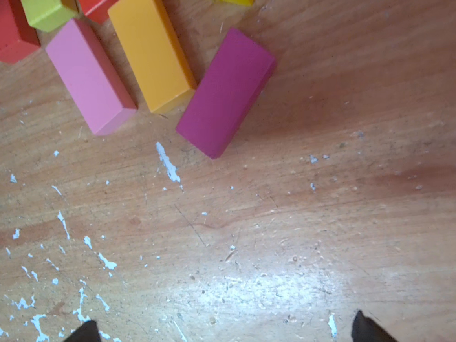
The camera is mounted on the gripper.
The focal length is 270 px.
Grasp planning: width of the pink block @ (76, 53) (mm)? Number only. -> 32
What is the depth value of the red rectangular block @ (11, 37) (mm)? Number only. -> 176
